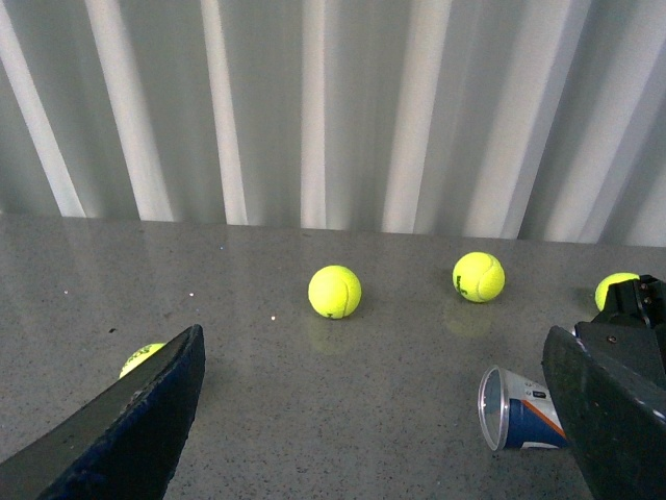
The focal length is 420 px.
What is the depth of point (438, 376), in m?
0.46
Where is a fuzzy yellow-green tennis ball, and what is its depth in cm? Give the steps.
Pixel: (334, 291)
Opposite edges: (308, 292), (360, 292)
Apparent size = 360 - 308 = 52 px
Real size ≈ 6.5 cm
Distance from the camera = focal length × real size / apparent size = 420 × 6.5 / 52 = 52.5 cm
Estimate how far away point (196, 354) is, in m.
0.10
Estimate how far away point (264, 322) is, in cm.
52.5
